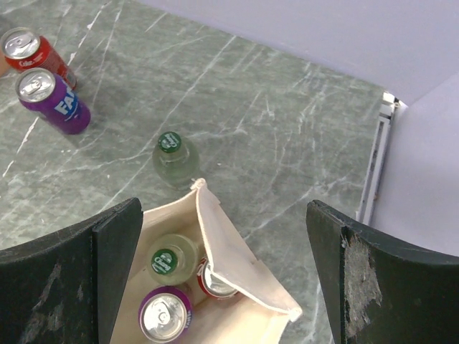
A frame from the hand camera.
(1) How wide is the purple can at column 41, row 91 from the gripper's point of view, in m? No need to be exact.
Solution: 0.06m
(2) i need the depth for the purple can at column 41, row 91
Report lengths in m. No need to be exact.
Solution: Its depth is about 0.39m.
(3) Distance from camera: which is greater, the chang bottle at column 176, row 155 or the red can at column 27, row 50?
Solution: The red can, I'd say.
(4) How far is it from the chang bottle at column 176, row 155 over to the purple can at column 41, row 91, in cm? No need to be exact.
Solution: Roughly 23cm in a straight line.
